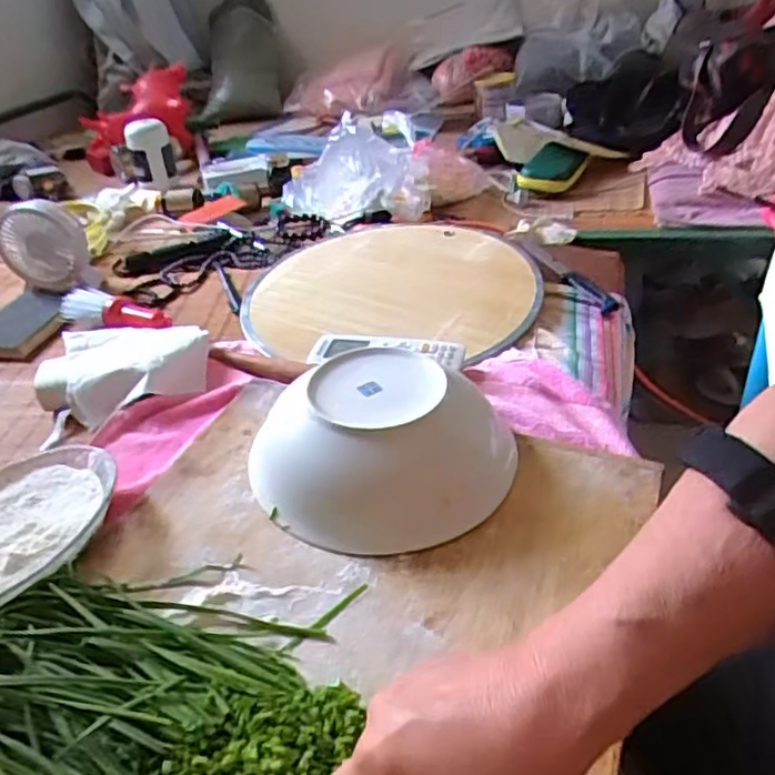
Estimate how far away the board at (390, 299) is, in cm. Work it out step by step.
Opposite edges: (242, 299), (543, 302)
Physical size ≈ 35.9 cm
Size in pixels = √((543 - 242)² + (302 - 299)²) = 301 px
Focal length ≈ 700 px
Depth = focal length × physical size / size in pixels = 700 × 35.9 / 301 = 83.5 cm
